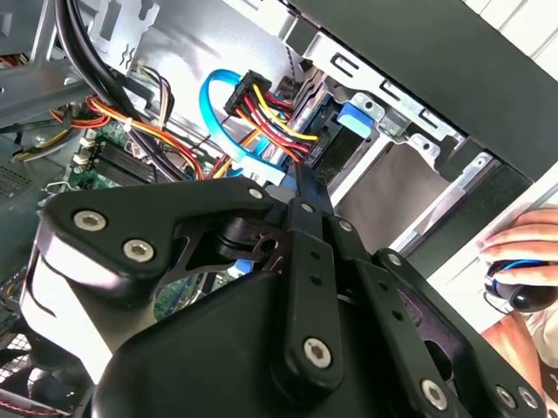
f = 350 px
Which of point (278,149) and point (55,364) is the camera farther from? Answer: point (55,364)
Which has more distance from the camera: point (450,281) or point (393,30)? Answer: point (450,281)
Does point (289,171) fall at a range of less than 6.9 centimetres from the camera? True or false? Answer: false
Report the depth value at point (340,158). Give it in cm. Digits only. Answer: 18.0
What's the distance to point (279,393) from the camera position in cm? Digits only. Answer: 6.1
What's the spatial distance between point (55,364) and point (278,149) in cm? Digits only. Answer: 31.8
